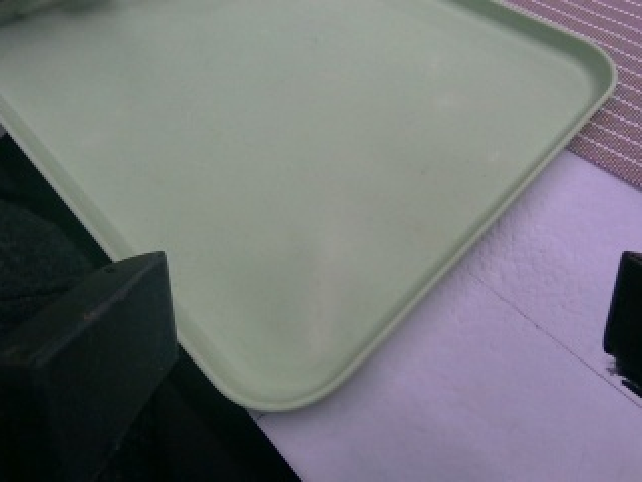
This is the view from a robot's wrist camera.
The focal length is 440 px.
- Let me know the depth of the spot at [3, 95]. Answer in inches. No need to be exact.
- The distance between the lens and the spot at [3, 95] is 11 inches.
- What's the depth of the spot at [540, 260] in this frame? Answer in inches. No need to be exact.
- The distance between the lens and the spot at [540, 260] is 8 inches.
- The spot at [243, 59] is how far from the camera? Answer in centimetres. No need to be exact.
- Measured from the camera, the spot at [243, 59] is 29 centimetres away.
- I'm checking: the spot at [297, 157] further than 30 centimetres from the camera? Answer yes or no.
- no
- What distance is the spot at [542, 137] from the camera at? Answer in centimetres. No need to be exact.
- The camera is separated from the spot at [542, 137] by 22 centimetres.
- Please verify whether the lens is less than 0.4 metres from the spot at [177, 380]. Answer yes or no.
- yes
